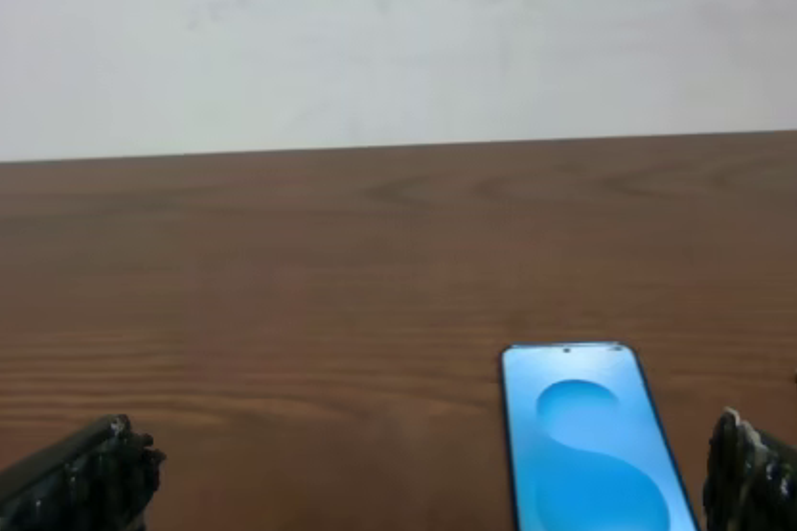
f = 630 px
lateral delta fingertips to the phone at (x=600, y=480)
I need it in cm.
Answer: Right: 7 cm
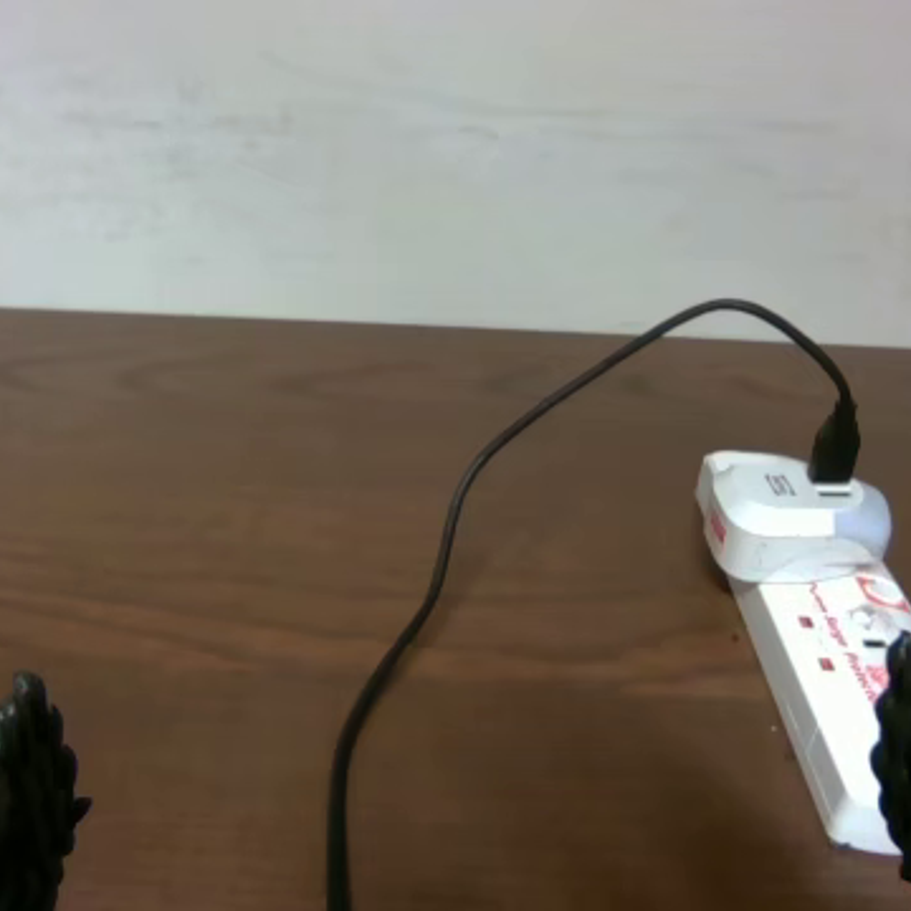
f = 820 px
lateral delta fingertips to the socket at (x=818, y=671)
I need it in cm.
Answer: Right: 13 cm
